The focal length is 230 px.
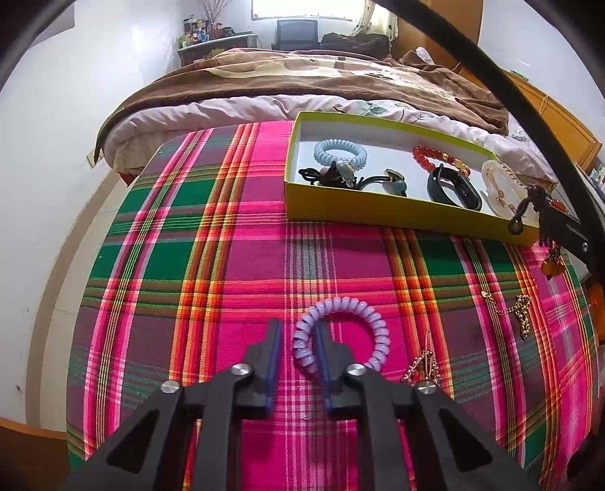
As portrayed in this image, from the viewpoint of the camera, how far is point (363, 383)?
0.070 m

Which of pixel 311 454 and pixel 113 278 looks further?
pixel 113 278

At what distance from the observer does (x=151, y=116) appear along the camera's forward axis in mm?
420

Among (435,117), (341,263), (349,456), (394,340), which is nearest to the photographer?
(349,456)

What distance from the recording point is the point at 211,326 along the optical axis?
0.422ft

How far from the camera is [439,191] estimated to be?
17.7 cm

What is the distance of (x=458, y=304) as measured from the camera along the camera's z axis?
136mm

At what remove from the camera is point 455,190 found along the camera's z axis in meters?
0.201

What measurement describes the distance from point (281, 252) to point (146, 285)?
10.3 cm

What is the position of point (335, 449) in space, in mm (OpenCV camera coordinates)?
(18, 96, 91)

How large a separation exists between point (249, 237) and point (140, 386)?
12.9 cm

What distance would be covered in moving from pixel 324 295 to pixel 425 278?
0.246ft

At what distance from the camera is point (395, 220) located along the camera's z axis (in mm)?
164

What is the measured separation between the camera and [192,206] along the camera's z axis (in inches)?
7.24

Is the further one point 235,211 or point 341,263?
point 235,211

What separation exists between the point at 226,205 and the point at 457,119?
0.819 metres

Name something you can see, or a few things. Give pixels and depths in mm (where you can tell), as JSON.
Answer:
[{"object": "blue coil hair tie", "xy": [340, 152]}, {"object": "purple coil hair tie", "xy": [342, 334]}, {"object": "yellow-green box", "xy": [397, 215], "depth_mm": 159}, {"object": "gold chain", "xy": [516, 310]}]

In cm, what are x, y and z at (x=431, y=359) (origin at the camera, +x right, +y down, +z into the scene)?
(7.9, 5.7, 11.5)
